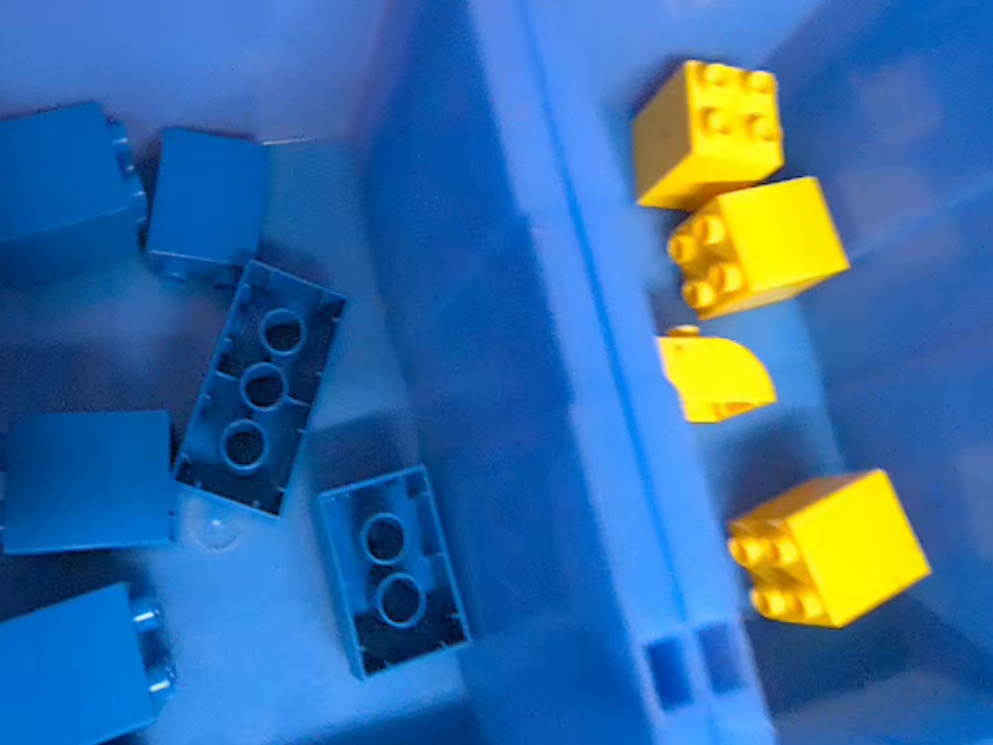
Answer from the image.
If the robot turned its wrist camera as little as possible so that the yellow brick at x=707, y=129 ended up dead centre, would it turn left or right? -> right
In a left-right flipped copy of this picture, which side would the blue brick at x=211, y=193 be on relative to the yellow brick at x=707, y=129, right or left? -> right
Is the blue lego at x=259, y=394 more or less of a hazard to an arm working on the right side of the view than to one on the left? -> less
